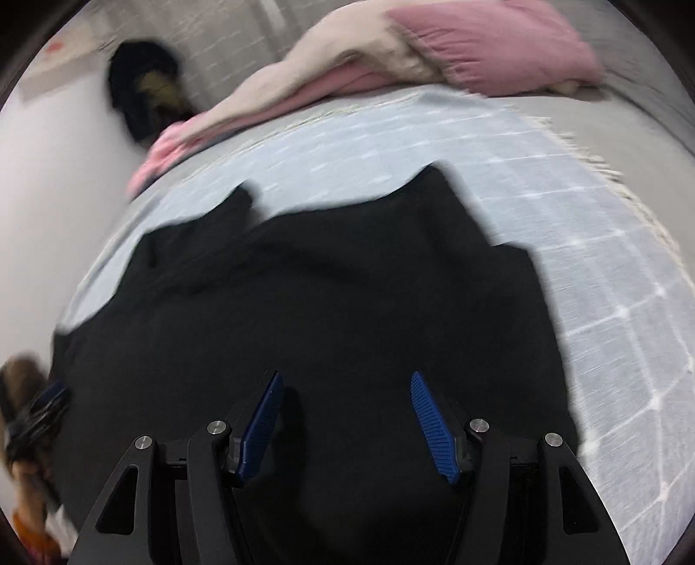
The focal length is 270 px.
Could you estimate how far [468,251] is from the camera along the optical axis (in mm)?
161

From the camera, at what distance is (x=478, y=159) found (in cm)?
25.6

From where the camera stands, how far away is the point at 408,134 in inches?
12.82

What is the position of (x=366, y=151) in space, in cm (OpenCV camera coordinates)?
(2.3, -20.5, 31.8)

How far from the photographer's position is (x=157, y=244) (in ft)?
0.985

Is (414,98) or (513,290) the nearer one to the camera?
(513,290)

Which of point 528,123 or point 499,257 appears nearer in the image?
point 499,257

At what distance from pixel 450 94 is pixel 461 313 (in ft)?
1.506

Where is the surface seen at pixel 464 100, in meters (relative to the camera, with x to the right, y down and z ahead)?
(0.202, -0.357, 0.338)

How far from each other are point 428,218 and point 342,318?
0.329ft

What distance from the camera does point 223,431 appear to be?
0.069 metres

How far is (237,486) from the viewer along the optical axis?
0.188 feet

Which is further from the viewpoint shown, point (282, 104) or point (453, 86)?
point (282, 104)

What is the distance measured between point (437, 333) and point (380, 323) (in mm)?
33

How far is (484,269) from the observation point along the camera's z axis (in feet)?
0.496

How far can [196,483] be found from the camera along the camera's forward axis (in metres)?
0.046

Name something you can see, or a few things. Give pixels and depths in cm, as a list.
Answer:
- garment (326, 295): 17.3 cm

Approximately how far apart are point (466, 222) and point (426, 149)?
0.177 meters
